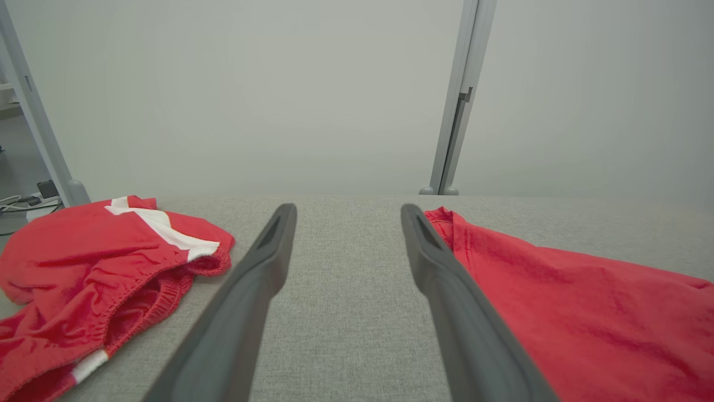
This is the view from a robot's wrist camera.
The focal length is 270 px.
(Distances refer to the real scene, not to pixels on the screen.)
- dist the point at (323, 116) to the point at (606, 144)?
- 75.6 centimetres
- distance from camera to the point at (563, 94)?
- 64.8 centimetres
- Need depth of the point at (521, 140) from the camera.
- 70.6 centimetres
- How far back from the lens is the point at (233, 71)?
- 60.6 centimetres
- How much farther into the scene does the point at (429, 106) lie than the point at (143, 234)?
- 38.5 centimetres
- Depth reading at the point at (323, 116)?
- 66.0 centimetres
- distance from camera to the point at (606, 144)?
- 71.2 centimetres
